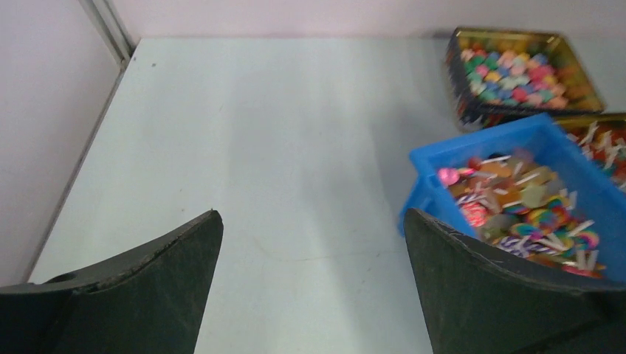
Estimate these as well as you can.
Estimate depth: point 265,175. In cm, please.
I'd say 39.9 cm.
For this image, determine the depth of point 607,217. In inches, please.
Looks like 10.6 in.
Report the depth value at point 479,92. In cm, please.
Looks like 46.8 cm.
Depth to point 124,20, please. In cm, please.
Estimated at 52.2 cm.
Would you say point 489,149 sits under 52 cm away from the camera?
yes
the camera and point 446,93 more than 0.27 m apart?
yes
